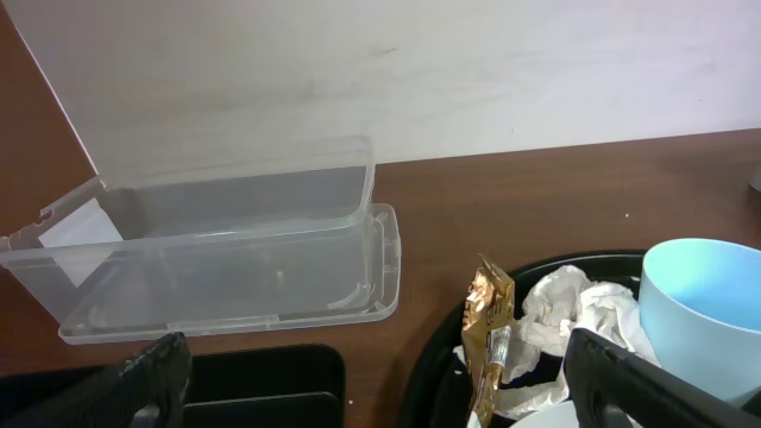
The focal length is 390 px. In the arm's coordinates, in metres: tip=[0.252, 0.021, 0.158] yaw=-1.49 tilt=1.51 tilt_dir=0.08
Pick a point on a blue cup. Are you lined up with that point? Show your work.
Blue cup: at (702, 272)
Going straight down, the gripper lands: below the image
Gap right in the image ≈ 0.193 m
Gap up in the image ≈ 0.127 m
Image right, in the arm's axes = (cos(yaw), sin(yaw)) = (cos(-1.49), sin(-1.49)) = (0.081, -0.997)
Image up, in the arm's axes = (-sin(yaw), cos(yaw)) = (0.997, 0.081)
Move = gap right * image right + gap up * image up = 0.193 * (0.081, -0.997) + 0.127 * (0.997, 0.081) = (0.142, -0.182) m
New position = tip + move = (0.252, 0.021) + (0.142, -0.182) = (0.394, -0.161) m
Distance to move = sqrt(0.142^2 + (-0.182)^2) = 0.231 m
Lined up (within 0.02 m)? 0.231 >= 0.02, so no
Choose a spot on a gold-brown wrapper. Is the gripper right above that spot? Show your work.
Gold-brown wrapper: at (490, 302)
Going straight down, the gripper lands: below the image
Gap right in the image ≈ 0.065 m
Gap up in the image ≈ 0.147 m
Image right, in the arm's axes = (cos(yaw), sin(yaw)) = (cos(-1.49), sin(-1.49)) = (0.081, -0.997)
Image up, in the arm's axes = (-sin(yaw), cos(yaw)) = (0.997, 0.081)
Move = gap right * image right + gap up * image up = 0.065 * (0.081, -0.997) + 0.147 * (0.997, 0.081) = (0.152, -0.053) m
New position = tip + move = (0.252, 0.021) + (0.152, -0.053) = (0.404, -0.032) m
Distance to move = sqrt(0.152^2 + (-0.053)^2) = 0.161 m
Lined up (within 0.02 m)? 0.161 >= 0.02, so no
